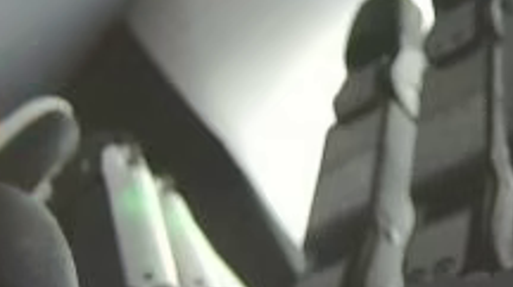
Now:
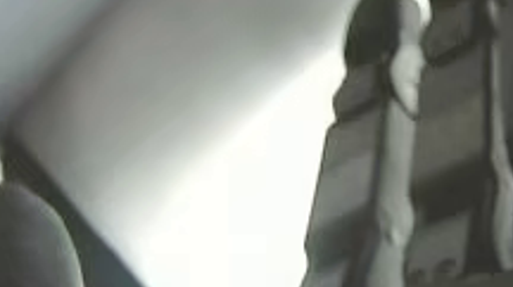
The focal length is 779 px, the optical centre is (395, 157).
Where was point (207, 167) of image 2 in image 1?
[317, 54]
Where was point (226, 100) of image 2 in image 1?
out of view
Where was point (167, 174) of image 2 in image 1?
[276, 61]
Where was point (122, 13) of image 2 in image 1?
out of view
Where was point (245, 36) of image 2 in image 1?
out of view
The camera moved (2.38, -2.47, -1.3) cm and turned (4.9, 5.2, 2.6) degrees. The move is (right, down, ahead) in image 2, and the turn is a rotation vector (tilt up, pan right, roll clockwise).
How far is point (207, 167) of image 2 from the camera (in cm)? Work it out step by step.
Same point in image 1: (317, 54)
Lens distortion: small
Without the rotation = (317, 54) rotated by (-4.9, -5.2, -2.6) degrees = (242, 126)
Shift in y = 126 - 167 = -41 px
Pixels from centre = 126 - 157 = -31 px
Depth = (focal length * move down - pixels from centre * move ahead) / shift = (779 * (-2.47) - (-31) * (-1.3)) / (-41) = (-1924.13 - 40.3) / (-41) = -1964.43 / (-41) = 47.9 cm
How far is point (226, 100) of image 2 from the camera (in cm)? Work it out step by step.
Same point in image 1: out of view, so can't triangulate
Depth ~ 45.0 cm
